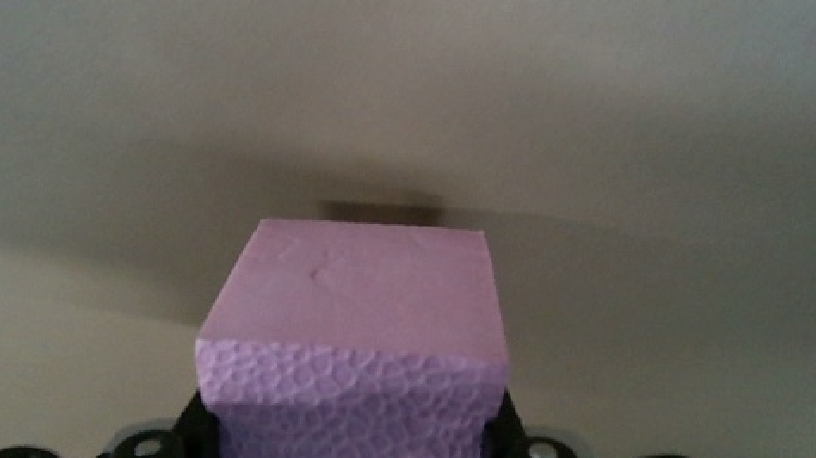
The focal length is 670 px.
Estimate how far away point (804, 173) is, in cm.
19.1
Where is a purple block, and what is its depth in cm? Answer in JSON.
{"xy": [353, 365], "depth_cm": 12.8}
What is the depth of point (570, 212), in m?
0.200
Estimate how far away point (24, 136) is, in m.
0.197
